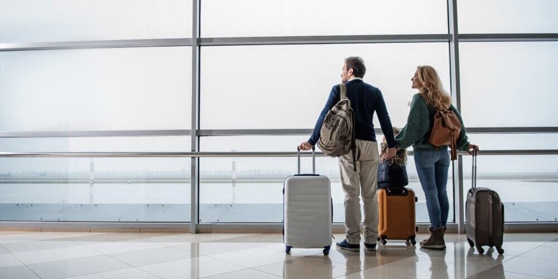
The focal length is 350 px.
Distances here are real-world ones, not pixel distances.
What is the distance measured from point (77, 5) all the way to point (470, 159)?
15.3 ft

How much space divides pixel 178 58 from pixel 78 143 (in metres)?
1.44

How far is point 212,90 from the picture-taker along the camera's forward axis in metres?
3.85

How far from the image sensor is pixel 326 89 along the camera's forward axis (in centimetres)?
389

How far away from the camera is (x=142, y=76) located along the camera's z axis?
3.93m

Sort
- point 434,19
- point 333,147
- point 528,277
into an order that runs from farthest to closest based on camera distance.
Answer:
point 434,19
point 333,147
point 528,277

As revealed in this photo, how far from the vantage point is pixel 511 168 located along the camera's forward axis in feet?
12.3

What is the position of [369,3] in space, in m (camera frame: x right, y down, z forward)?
(1.00, -1.50, 3.90)

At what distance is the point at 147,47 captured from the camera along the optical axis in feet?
12.7

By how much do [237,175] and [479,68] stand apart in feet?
9.33

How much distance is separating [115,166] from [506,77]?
434cm

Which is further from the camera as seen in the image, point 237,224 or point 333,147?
point 237,224

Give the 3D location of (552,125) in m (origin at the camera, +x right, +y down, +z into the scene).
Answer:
(2.95, -0.15, 3.82)

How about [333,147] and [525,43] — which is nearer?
[333,147]

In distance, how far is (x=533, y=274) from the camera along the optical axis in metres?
2.10

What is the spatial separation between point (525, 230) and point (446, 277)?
6.94 feet

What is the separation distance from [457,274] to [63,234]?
3.55 m

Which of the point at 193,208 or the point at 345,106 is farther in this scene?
the point at 193,208

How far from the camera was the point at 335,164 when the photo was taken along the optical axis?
3752mm

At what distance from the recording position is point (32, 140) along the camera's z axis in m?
3.89

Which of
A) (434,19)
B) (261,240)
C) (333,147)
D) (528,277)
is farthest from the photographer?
(434,19)

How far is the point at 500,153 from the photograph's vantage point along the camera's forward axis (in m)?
3.39

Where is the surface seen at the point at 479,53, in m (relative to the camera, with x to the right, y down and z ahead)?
(2.16, -0.93, 3.83)
